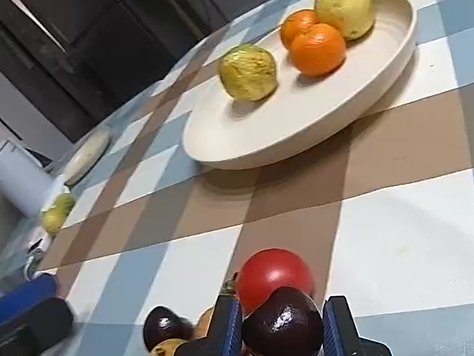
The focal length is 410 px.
If the white cylinder seen at (12, 167) and the red tomato seen at (266, 271) exchange spots in this image, where does the white cylinder seen at (12, 167) sit relative to the red tomato seen at (266, 271), left or right?
=> right
Slicing the image top to bottom at a point between the white cylinder seen at (12, 167) and the red tomato seen at (266, 271), would the red tomato seen at (266, 271) be in the left or right half?
=> right
If the photo is rotated 90 degrees clockwise, which ends up farther right: the red tomato seen at (266, 271) or the white cylinder seen at (12, 167)?
=> the white cylinder
